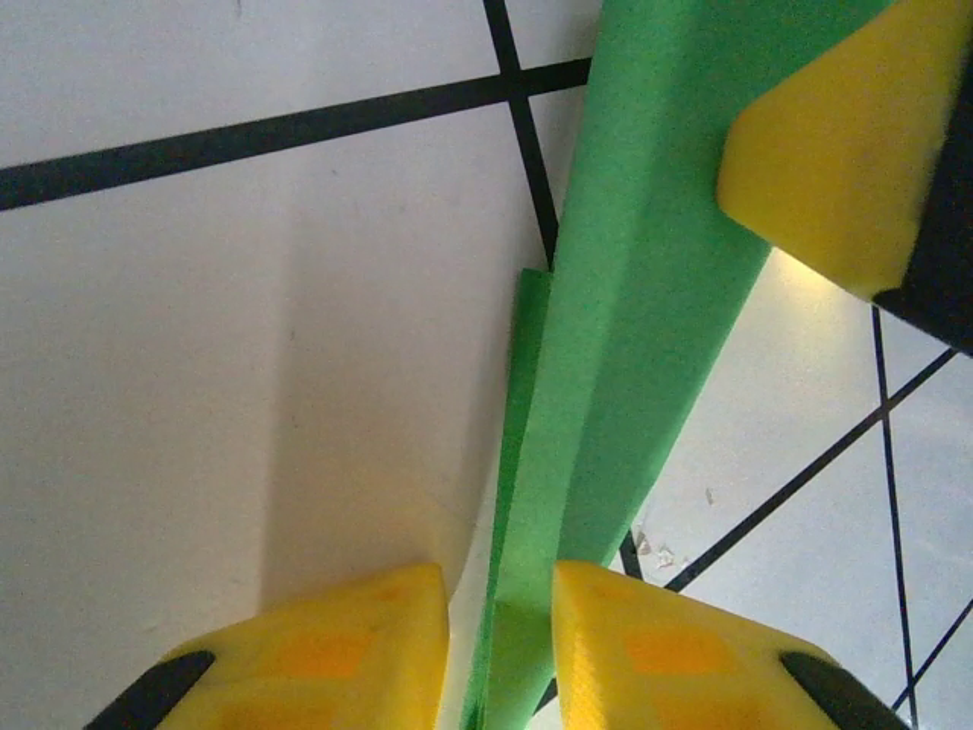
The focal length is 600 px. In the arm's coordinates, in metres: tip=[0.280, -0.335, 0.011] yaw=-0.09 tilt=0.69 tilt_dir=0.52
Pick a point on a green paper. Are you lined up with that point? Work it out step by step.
Green paper: pixel (657, 269)
Spot straight below the gripper: (480, 579)
Offset right in the picture ≈ 0.024 m
Offset up in the picture ≈ 0.049 m
Picture right, in the arm's axes = (cos(yaw), sin(yaw)) = (cos(-0.09), sin(-0.09)) = (0.996, -0.090)
Picture up, in the arm's axes = (-sin(yaw), cos(yaw)) = (0.090, 0.996)
Move = offset right * picture right + offset up * picture up = 0.024 * (0.996, -0.090) + 0.049 * (0.090, 0.996) = (0.028, 0.047) m
Target = tip + move = (0.280, -0.335) + (0.028, 0.047) = (0.308, -0.288) m
Length of the move = sqrt(0.028^2 + 0.047^2) = 0.055 m
Lined up (within 0.02 m)? 0.055 >= 0.02, so no
